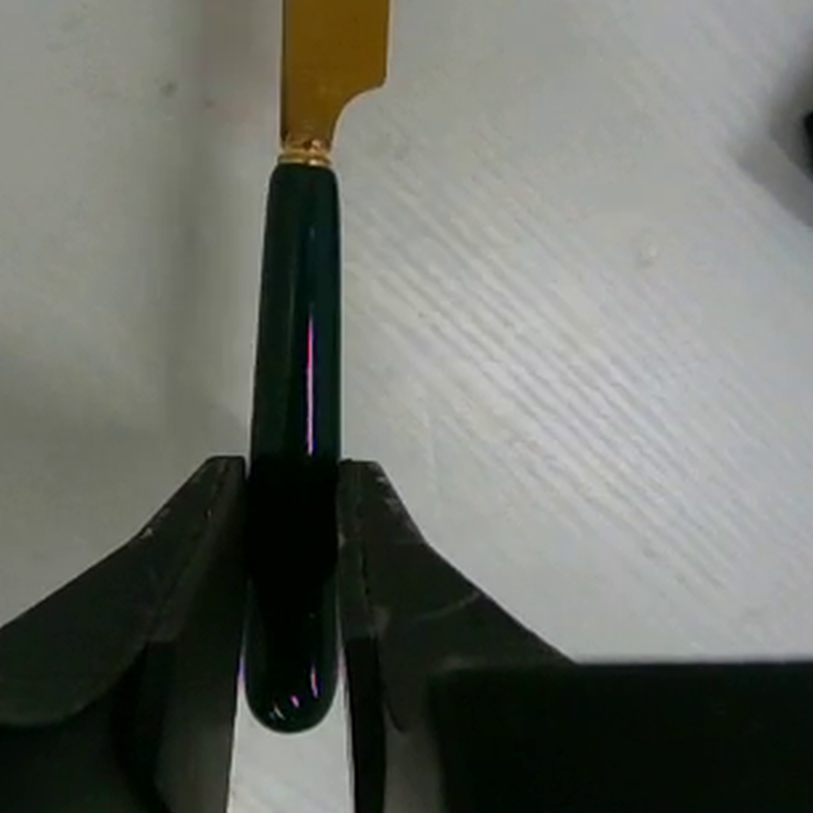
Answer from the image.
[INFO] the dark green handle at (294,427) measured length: 3 inches
